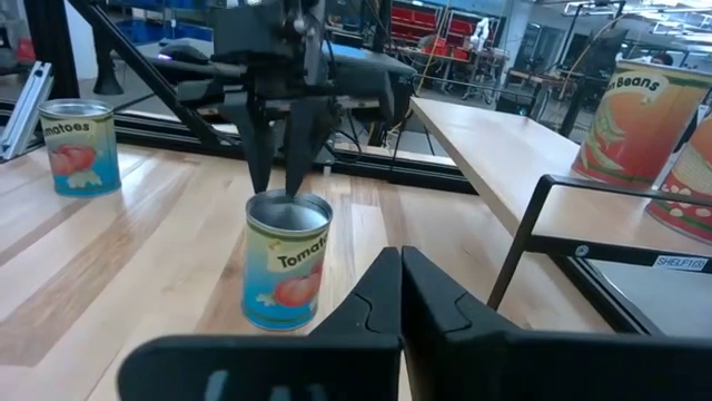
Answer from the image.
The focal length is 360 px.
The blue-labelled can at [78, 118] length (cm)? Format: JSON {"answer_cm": 11.3}
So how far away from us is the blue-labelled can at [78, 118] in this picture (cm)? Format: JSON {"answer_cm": 39.0}
